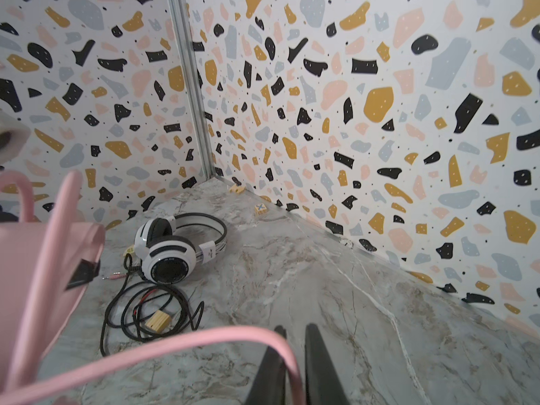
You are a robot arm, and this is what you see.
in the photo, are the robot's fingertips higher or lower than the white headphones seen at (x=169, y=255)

Lower.

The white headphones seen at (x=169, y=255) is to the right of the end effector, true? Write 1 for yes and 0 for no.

0

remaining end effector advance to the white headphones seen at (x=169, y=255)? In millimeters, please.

Approximately 300mm.

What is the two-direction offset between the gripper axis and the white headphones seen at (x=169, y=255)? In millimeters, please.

Left: 241mm and down: 198mm.

